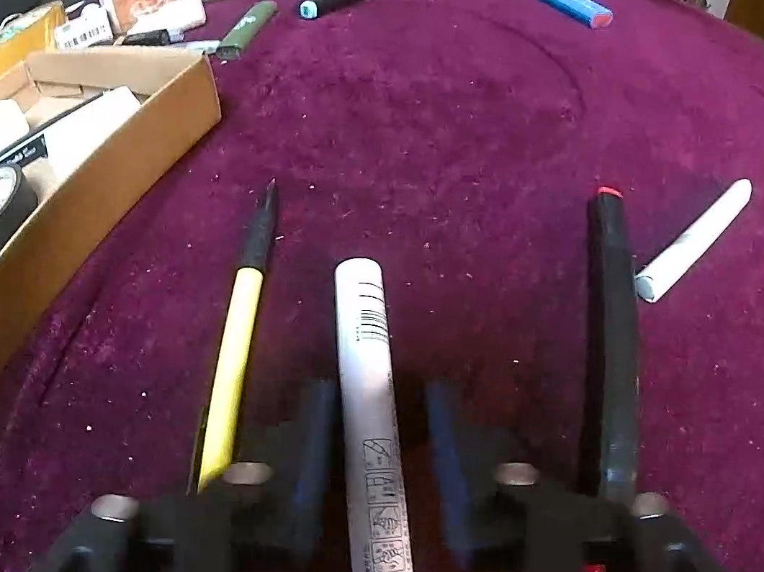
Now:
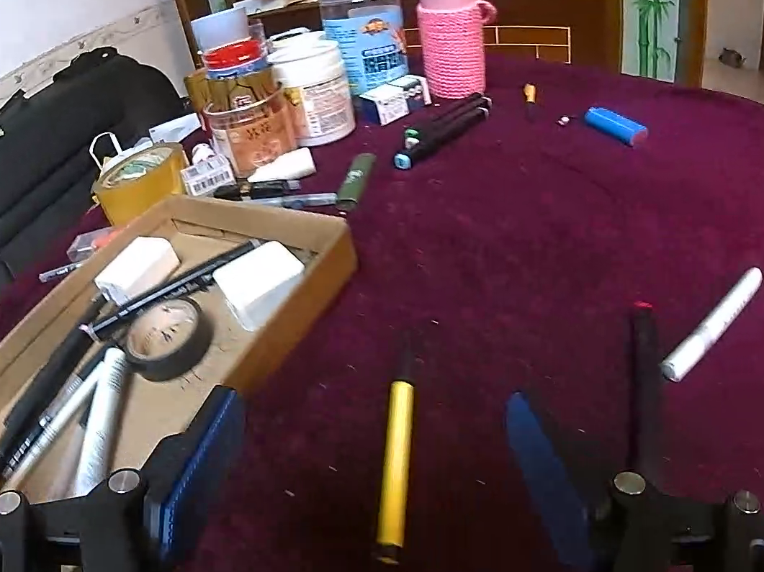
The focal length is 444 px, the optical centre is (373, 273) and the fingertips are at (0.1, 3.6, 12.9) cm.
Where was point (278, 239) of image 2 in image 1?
[127, 85]
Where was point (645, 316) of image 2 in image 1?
[612, 205]
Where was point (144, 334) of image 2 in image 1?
out of view
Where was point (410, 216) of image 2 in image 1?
[304, 63]
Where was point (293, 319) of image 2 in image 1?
[110, 177]
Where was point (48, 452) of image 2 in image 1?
out of view
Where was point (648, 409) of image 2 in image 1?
[615, 328]
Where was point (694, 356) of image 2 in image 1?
[676, 272]
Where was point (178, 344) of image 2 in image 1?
out of view
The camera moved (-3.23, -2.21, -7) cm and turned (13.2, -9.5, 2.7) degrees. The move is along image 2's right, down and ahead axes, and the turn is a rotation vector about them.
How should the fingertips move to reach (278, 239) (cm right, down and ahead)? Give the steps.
Match in image 1: (127, 85)
Lens distortion: too large to triangulate
Depth ≈ 30.5 cm
Right of the camera ≈ -6.7 cm
Down from the camera ≈ -2.3 cm
Offset = (right, down, depth) - fingertips = (-6.7, -2.3, 30.5) - (0.1, 3.6, 12.9) = (-6.8, -5.9, 17.6) cm
Between the fingers? no
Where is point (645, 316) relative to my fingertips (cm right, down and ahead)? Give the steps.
Match in image 1: (612, 205)
Lens distortion: too large to triangulate
Depth ≈ 21.4 cm
Right of the camera ≈ 15.3 cm
Down from the camera ≈ 2.4 cm
Offset = (right, down, depth) - fingertips = (15.3, 2.4, 21.4) - (0.1, 3.6, 12.9) = (15.2, -1.2, 8.5) cm
Between the fingers? no
